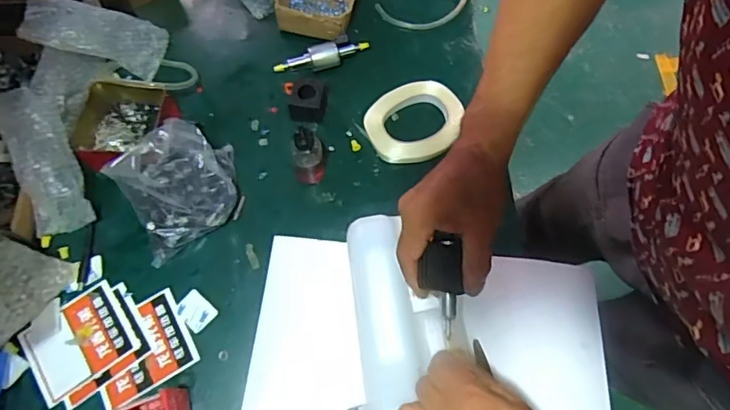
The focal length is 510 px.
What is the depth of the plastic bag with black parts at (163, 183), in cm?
57.8
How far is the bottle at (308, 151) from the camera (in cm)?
60.7
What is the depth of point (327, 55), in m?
0.69
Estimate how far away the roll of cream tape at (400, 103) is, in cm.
67.0
